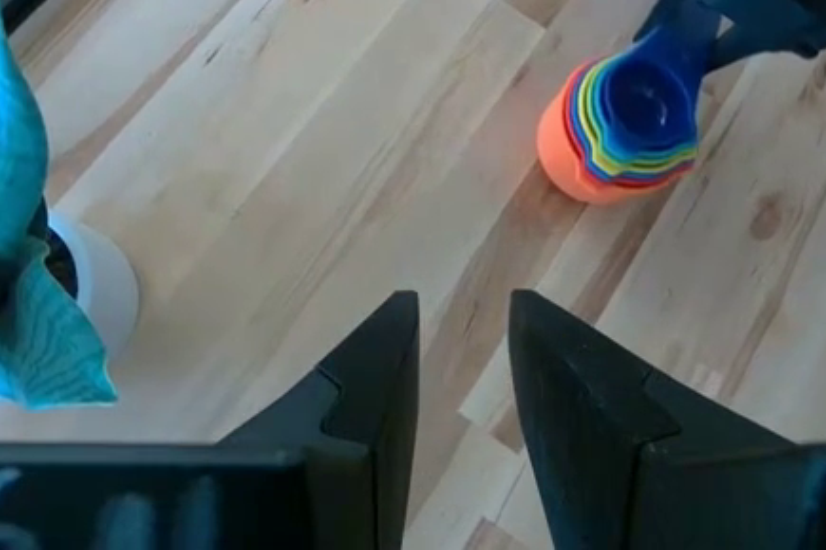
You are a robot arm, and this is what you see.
Prompt: Is the cups @ x=623, y=133 leftward or rightward of the gripper?
Response: right

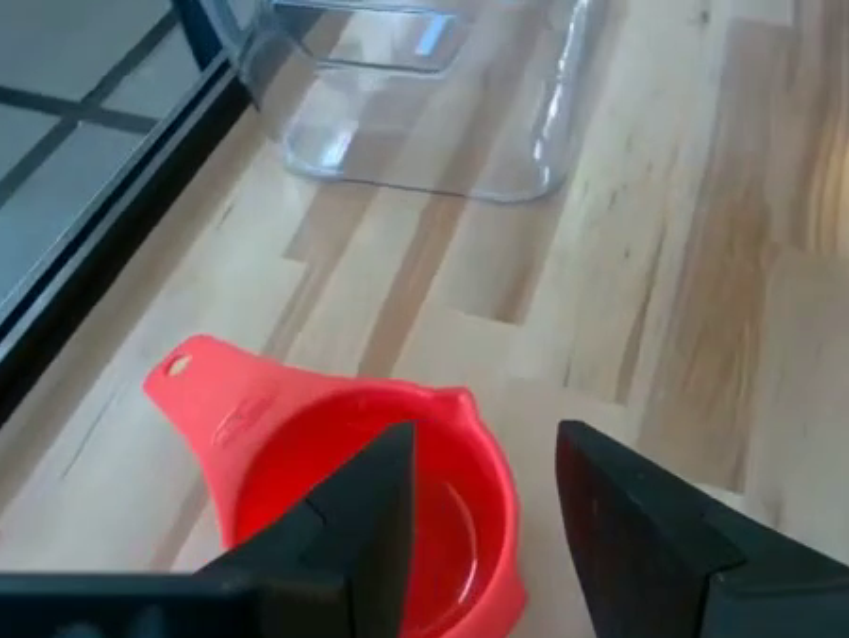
Prompt: Is the basket @ x=399, y=114 leftward or rightward of the gripper?
Response: left

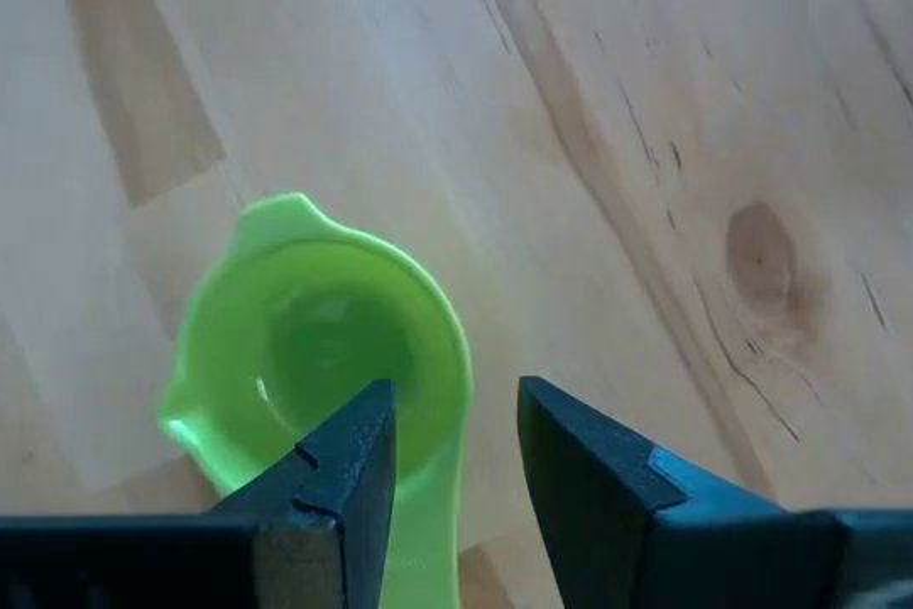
Prompt: Is the bowl @ x=318, y=345 leftward or rightward of the gripper?
Response: left

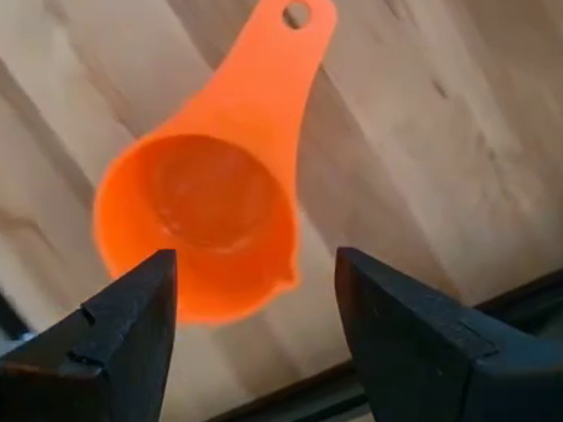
Prompt: Is the orange cup @ x=203, y=223 leftward or rightward of the gripper?
Response: left

